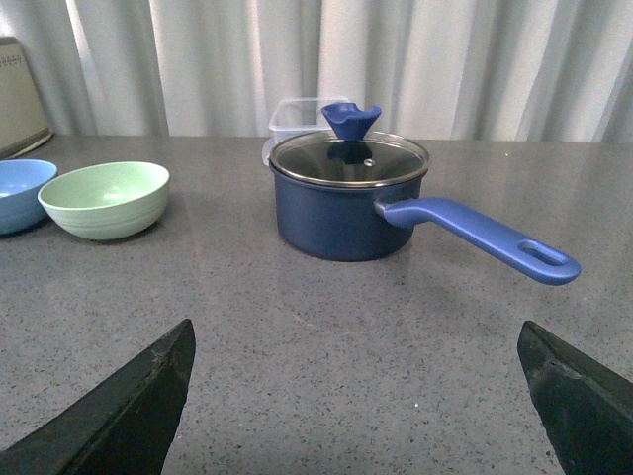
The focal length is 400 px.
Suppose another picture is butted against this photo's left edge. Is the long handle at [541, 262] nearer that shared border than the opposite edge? No
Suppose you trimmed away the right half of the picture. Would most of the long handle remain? No
